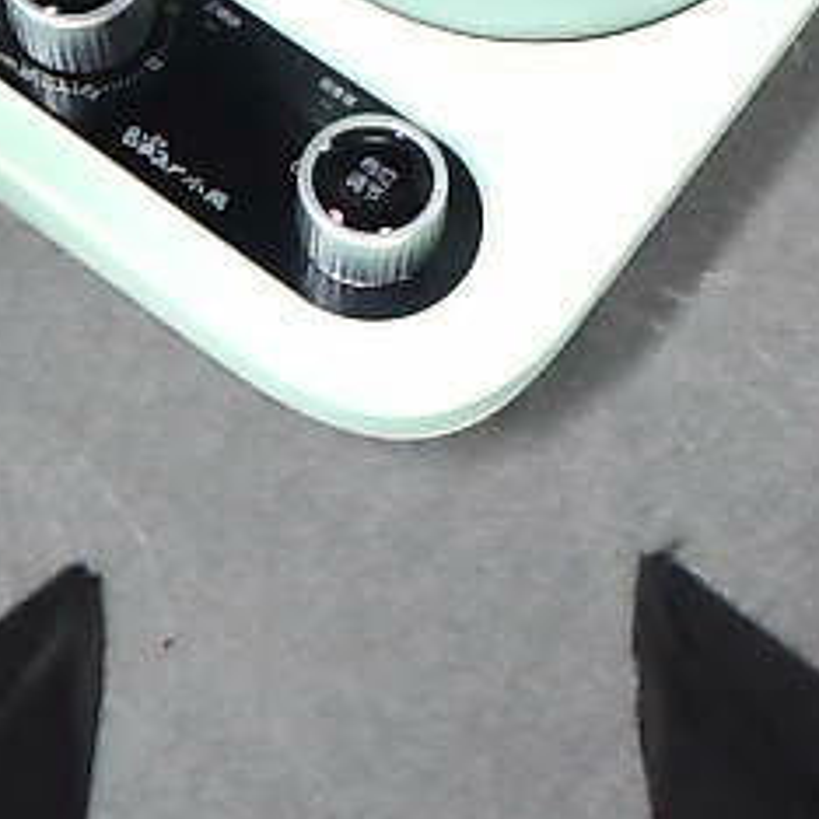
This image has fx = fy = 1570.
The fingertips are 25.2 cm off the table.
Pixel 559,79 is 5.5 cm above the table.
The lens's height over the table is 37.6 cm.
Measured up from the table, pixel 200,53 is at 5.9 cm.
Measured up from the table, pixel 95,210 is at 5.5 cm.
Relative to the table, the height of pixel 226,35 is 5.8 cm.
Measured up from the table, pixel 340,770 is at 0.0 cm.
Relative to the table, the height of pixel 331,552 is 0.0 cm.
